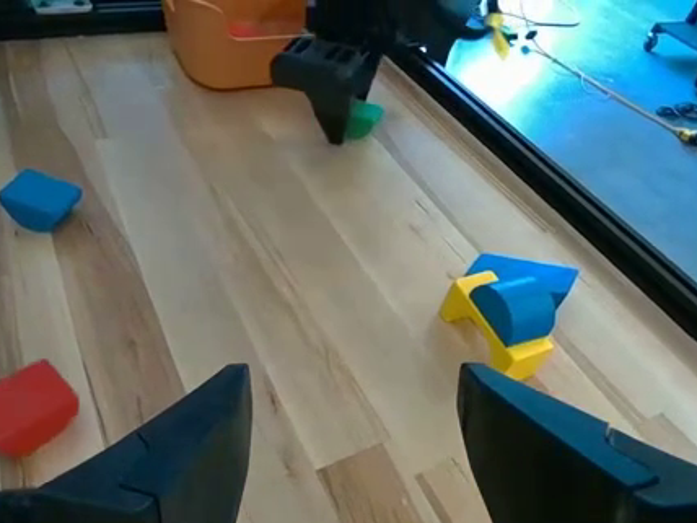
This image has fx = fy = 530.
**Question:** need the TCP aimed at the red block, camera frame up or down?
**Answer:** Down

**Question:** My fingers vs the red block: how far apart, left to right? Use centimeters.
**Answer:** Left 13.9 centimetres

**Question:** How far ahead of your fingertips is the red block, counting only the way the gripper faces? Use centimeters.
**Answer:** Around 10.5 centimetres

